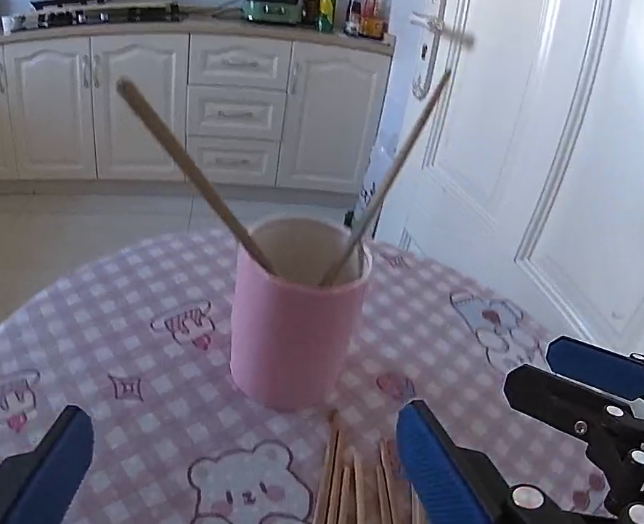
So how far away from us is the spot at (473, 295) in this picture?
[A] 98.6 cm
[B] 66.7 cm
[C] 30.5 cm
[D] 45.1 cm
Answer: [D] 45.1 cm
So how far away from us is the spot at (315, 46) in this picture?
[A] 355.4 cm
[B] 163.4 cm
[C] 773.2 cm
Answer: [B] 163.4 cm
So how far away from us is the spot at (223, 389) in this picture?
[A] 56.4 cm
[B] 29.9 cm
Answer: [B] 29.9 cm
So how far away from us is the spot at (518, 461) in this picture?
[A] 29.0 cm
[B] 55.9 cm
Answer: [A] 29.0 cm
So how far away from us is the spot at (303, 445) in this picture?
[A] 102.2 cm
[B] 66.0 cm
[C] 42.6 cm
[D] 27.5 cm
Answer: [D] 27.5 cm
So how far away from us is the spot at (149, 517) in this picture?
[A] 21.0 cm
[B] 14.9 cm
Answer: [A] 21.0 cm
